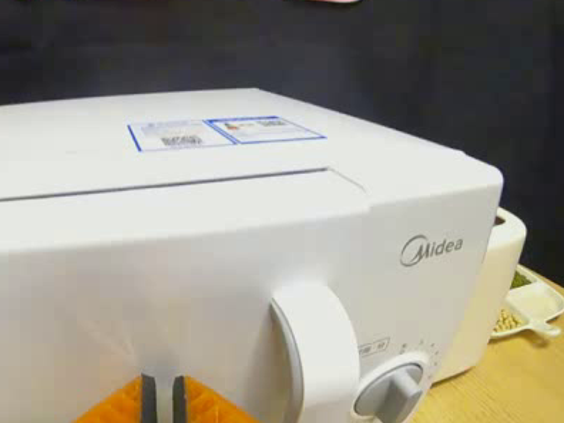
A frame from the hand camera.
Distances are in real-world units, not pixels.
### Based on this photo, what's the distance between the spot at pixel <124, 14> and the spot at pixel <398, 6>?
about 43.6cm

### The spot at pixel <155, 10> closer than the white box-shaped microwave at <30, 285>?
no

### Report the point-to-point distance between the white box-shaped microwave at <30, 285> and the spot at pixel <382, 278>.
about 11.9cm

### What's the z-distance of the spot at pixel <382, 278> from the camera?
about 16.9cm

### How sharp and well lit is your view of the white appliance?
It is brightly lit but the image is slightly soft, with fine print hard to read.

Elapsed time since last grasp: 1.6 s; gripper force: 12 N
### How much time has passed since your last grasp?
1.6 seconds

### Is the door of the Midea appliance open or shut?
The door is shut.

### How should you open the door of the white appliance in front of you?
Grip the curved white handle firmly and pull it gently away from the body.

